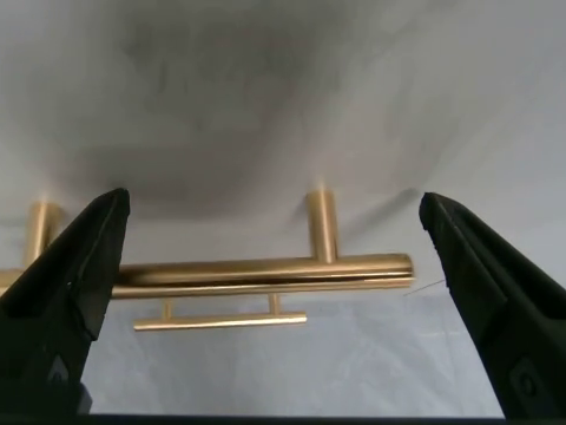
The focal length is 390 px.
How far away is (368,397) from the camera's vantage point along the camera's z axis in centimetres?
49.9

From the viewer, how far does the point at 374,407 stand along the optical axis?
19.50 inches

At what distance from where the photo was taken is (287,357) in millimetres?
503

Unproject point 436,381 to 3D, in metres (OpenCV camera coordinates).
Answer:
(0.195, 0.216, 0.510)

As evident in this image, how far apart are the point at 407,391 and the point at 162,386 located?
0.313 meters

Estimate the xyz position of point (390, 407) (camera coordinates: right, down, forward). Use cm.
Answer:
(13.4, 24.6, 49.7)

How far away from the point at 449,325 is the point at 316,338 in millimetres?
178

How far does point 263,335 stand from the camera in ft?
1.668

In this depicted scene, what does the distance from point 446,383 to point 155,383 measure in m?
0.373

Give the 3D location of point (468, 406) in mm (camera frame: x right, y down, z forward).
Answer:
(233, 245, 507)

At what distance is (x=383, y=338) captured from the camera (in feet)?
1.697

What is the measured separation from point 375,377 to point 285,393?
11.7cm

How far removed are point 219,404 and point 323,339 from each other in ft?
0.511

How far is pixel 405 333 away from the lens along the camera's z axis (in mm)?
521

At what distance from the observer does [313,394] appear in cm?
49.5

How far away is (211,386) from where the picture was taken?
19.21 inches

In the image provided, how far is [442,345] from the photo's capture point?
522mm
